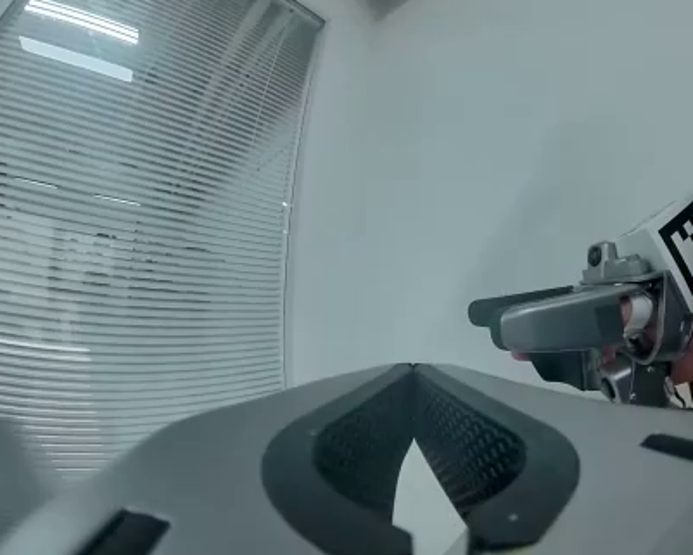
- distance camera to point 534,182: 49.0 cm.
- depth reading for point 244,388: 82.7 cm.
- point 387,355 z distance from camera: 76.0 cm.
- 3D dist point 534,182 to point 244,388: 102.2 cm.
